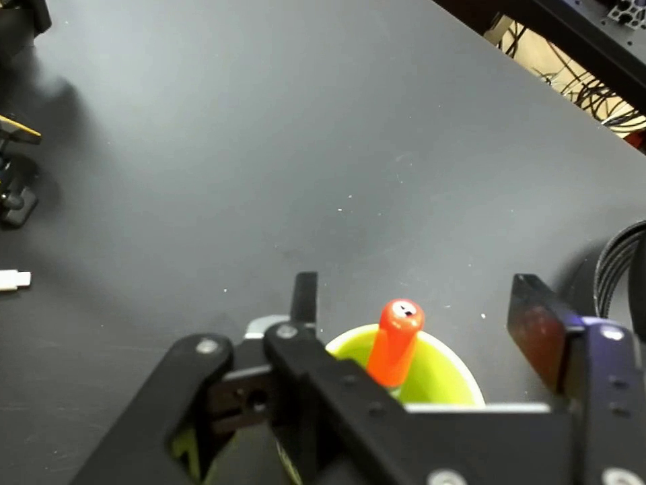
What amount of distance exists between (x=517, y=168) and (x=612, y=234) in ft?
0.285

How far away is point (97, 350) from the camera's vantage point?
0.285 meters

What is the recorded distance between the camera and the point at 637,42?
450 mm

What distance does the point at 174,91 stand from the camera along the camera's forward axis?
0.352m

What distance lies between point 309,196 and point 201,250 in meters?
0.081

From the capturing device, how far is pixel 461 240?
350mm

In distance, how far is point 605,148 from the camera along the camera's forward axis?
0.403 metres

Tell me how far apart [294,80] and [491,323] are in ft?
0.743

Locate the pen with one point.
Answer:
(395, 345)

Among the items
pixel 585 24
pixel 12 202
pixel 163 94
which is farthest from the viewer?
pixel 585 24

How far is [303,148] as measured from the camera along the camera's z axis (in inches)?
13.93

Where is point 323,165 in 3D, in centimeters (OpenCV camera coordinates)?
(0.0, -5.5, 35.2)

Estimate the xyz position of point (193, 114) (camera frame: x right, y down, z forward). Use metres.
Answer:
(-0.091, -0.090, 0.348)

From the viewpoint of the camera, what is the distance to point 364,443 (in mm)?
78

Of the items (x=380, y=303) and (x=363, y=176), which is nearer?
(x=380, y=303)

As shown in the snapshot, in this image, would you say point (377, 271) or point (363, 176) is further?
point (363, 176)

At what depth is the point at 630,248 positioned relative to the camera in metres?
0.343

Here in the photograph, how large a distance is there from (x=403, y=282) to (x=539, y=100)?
0.677 ft
